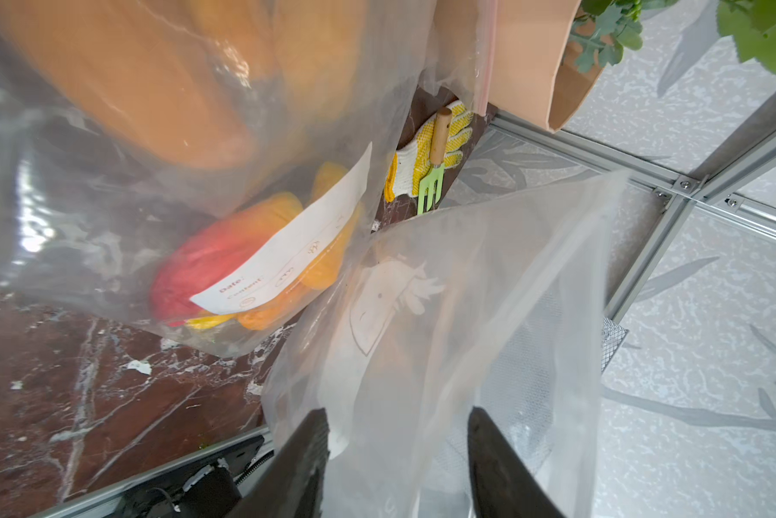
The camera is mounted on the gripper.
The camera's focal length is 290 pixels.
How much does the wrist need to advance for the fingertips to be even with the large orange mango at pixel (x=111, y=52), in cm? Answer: 8.3 cm
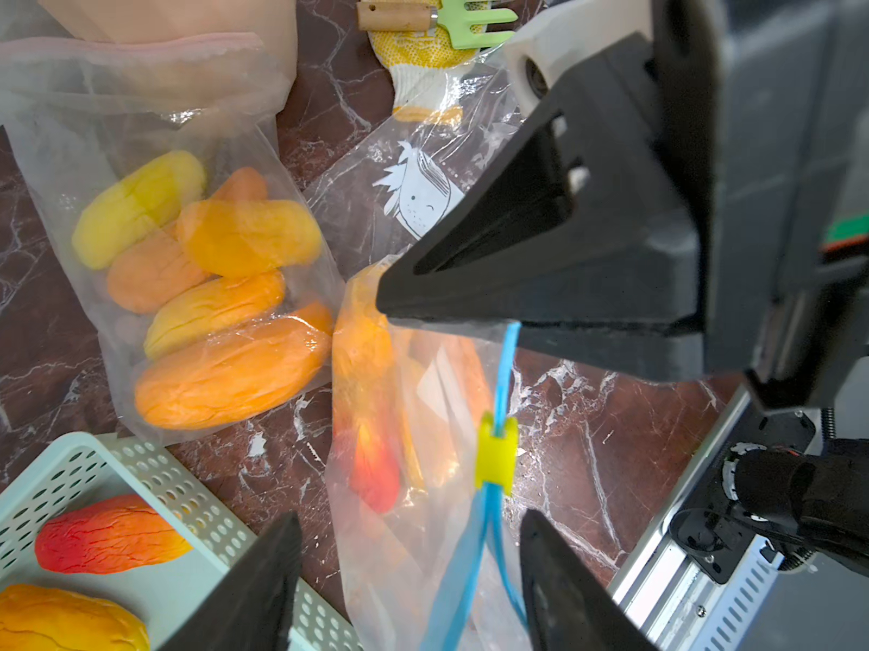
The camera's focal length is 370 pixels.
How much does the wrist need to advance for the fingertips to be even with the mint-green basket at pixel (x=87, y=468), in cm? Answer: 13.9 cm
